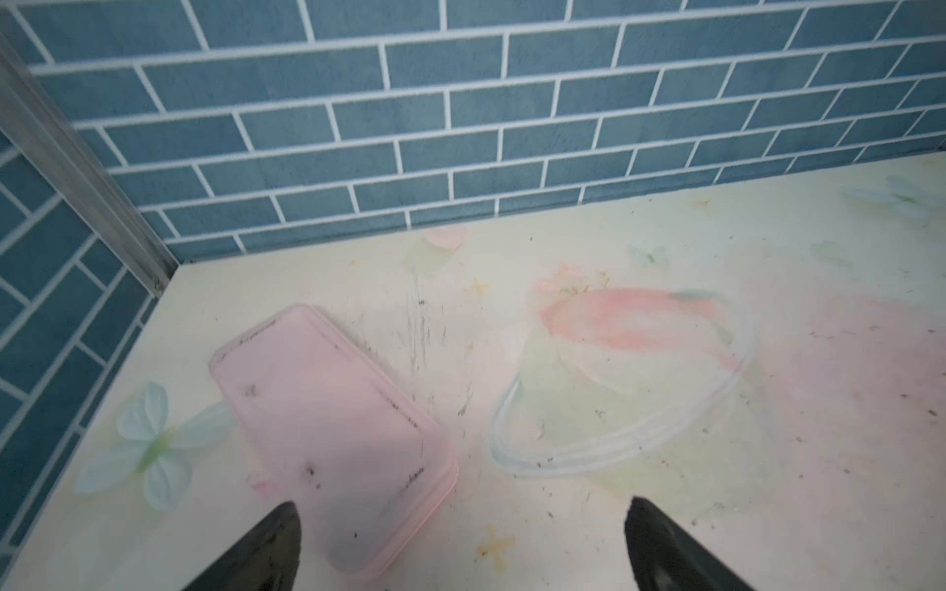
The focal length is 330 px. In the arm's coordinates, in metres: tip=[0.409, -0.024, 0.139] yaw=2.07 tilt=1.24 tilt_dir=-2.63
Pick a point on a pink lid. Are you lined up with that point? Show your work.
Pink lid: at (333, 435)
Spot straight below the gripper: below the image
Offset right in the image ≈ -0.084 m
Offset up in the image ≈ 0.075 m
Image right, in the arm's axes = (cos(yaw), sin(yaw)) = (cos(2.07), sin(2.07)) = (-0.479, 0.878)
Image up, in the arm's axes = (-sin(yaw), cos(yaw)) = (-0.878, -0.479)
Move = offset right * image right + offset up * image up = -0.084 * (-0.479, 0.878) + 0.075 * (-0.878, -0.479) = (-0.026, -0.110) m
Goal = tip + move = (0.409, -0.024) + (-0.026, -0.110) = (0.383, -0.134) m
Distance to move = sqrt((-0.026)^2 + (-0.110)^2) = 0.113 m
Lined up (within 0.02 m)? 0.113 >= 0.02, so no
